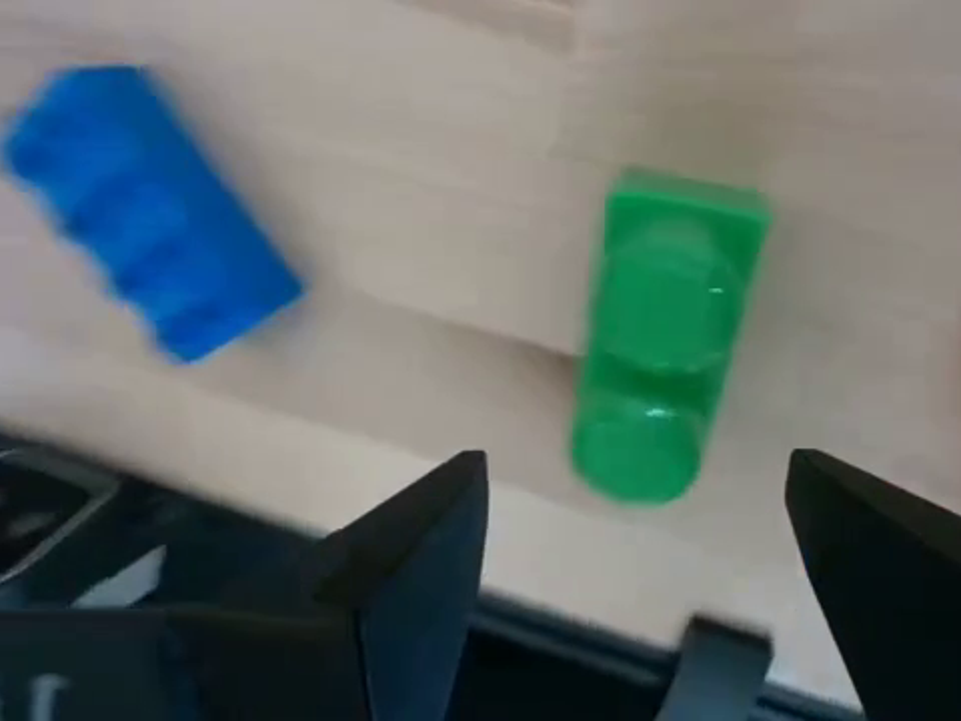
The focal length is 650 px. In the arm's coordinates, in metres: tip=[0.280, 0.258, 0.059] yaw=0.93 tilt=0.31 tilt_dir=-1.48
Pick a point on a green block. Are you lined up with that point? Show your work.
Green block: at (685, 227)
Going straight down, the gripper lands at: (657, 392)
Offset right in the picture ≈ 0.002 m
Offset up in the picture ≈ 0.029 m
Picture right, in the arm's axes = (cos(yaw), sin(yaw)) = (cos(0.93), sin(0.93)) = (0.598, 0.802)
Picture up, in the arm's axes = (-sin(yaw), cos(yaw)) = (-0.802, 0.598)
Move = offset right * picture right + offset up * picture up = 0.002 * (0.598, 0.802) + 0.029 * (-0.802, 0.598) = (-0.022, 0.019) m
New position = tip + move = (0.280, 0.258) + (-0.022, 0.019) = (0.258, 0.277) m
Length of the move = sqrt((-0.022)^2 + 0.019^2) = 0.029 m
Lined up (within 0.02 m)? 0.029 >= 0.02, so no
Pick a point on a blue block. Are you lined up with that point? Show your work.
Blue block: at (99, 149)
Going straight down, the gripper lands at: (657, 392)
Offset right in the picture ≈ -0.135 m
Offset up in the picture ≈ 0.035 m
Picture right, in the arm's axes = (cos(yaw), sin(yaw)) = (cos(0.93), sin(0.93)) = (0.598, 0.802)
Picture up, in the arm's axes = (-sin(yaw), cos(yaw)) = (-0.802, 0.598)
Move = offset right * picture right + offset up * picture up = -0.135 * (0.598, 0.802) + 0.035 * (-0.802, 0.598) = (-0.109, -0.087) m
New position = tip + move = (0.280, 0.258) + (-0.109, -0.087) = (0.171, 0.171) m
Length of the move = sqrt((-0.109)^2 + (-0.087)^2) = 0.139 m
Lined up (within 0.02 m)? 0.139 >= 0.02, so no
